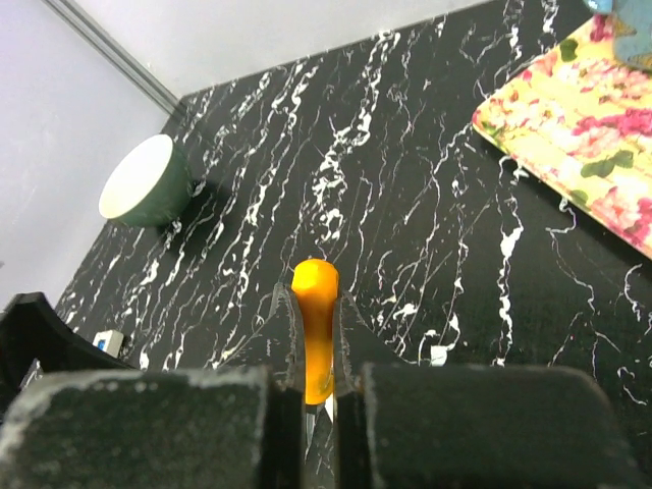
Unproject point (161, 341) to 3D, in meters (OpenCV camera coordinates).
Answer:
(-0.209, 0.115, 0.491)

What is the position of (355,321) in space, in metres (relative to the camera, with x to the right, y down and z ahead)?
(0.007, 0.020, 0.111)

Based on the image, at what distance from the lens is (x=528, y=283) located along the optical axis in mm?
300

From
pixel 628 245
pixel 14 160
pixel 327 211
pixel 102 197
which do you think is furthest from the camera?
pixel 14 160

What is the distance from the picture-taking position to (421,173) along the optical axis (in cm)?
40.9

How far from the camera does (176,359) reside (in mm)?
462

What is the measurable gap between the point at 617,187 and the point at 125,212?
22.05 inches

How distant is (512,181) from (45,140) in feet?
2.503

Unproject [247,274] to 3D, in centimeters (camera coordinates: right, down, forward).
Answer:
(-9.8, 3.0, 47.1)

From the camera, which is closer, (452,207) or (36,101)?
(452,207)

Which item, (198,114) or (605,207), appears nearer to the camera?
(605,207)

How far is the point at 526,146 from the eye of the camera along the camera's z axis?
1.170 feet

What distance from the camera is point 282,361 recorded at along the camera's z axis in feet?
0.278

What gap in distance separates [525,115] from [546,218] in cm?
11.6

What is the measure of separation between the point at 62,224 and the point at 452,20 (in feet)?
2.374

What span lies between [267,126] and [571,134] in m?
0.421

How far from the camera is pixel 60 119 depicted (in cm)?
71.6

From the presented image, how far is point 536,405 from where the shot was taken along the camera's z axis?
36 millimetres

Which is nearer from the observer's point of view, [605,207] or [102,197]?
[605,207]

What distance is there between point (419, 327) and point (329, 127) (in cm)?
31.2

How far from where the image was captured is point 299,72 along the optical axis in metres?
0.652

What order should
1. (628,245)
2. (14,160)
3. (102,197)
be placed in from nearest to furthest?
(628,245), (102,197), (14,160)

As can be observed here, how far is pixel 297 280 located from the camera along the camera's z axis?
13.0 centimetres
